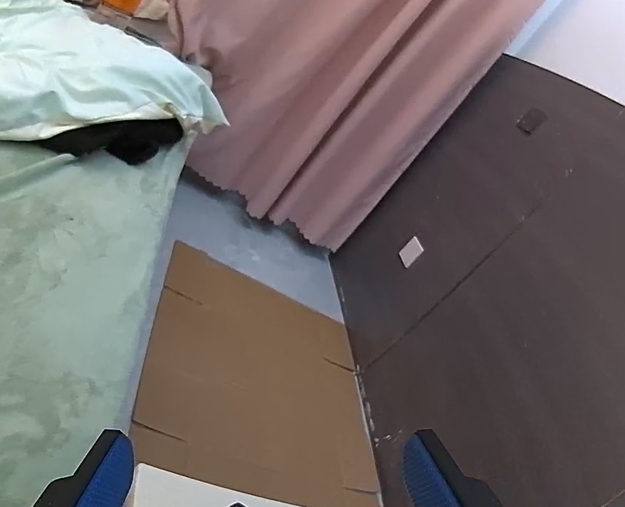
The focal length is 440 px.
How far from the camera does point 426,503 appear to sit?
0.294 ft

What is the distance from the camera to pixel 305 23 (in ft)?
4.292

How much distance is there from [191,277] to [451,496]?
46.76 inches

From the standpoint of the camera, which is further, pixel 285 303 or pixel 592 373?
pixel 285 303

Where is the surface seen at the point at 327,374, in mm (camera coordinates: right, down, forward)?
(46, 356, 1265)

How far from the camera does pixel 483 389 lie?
0.945 metres

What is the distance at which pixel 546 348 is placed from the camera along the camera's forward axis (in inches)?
33.88

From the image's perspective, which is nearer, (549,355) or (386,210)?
(549,355)

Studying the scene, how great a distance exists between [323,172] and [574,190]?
890mm

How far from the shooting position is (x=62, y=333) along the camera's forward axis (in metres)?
0.315

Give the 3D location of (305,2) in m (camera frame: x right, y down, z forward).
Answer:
(-0.003, -0.826, 1.267)

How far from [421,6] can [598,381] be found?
1.200 meters

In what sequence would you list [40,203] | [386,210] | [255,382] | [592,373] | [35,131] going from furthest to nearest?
1. [386,210]
2. [255,382]
3. [592,373]
4. [35,131]
5. [40,203]

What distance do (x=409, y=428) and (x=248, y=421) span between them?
430 mm

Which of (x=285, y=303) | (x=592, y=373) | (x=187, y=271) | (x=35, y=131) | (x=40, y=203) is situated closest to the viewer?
(x=40, y=203)

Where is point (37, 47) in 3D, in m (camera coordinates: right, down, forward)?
(-0.452, -0.378, 0.587)

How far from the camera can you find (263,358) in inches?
45.00

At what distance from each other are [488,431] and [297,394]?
0.506 metres

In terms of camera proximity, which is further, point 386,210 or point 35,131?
point 386,210

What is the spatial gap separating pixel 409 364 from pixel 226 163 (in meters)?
0.952

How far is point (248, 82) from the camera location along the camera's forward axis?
1.402 meters

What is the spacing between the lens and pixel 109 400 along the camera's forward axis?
30.2 centimetres

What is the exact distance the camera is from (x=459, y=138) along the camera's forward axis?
1501mm
